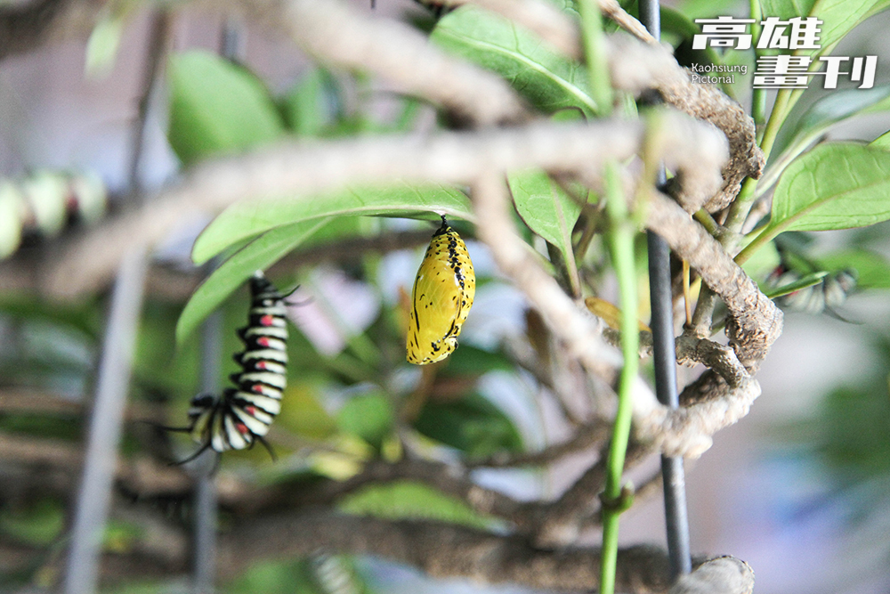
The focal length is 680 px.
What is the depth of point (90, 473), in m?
0.161
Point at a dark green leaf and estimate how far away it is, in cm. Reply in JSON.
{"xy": [515, 59], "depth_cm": 15.1}
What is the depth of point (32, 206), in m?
0.218
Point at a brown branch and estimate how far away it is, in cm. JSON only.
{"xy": [694, 103], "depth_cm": 12.4}
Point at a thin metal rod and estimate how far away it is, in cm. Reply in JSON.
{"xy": [667, 400], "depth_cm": 12.7}
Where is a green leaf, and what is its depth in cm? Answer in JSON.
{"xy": [327, 207], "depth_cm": 15.1}
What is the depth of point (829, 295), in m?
0.194
